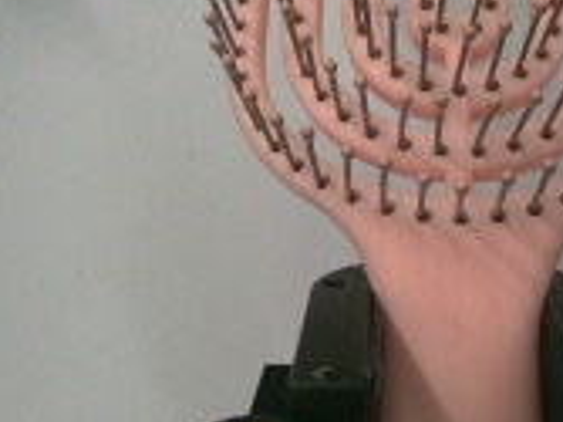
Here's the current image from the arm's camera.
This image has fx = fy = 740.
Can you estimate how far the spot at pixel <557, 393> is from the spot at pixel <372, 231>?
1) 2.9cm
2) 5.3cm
1)
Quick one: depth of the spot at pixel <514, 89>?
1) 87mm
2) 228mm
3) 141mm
1)
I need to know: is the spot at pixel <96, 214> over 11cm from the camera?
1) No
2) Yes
2)
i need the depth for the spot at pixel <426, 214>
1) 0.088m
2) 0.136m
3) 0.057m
1)
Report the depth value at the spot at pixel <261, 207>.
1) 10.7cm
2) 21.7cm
2)
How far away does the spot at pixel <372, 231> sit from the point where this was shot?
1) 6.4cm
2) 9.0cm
2)
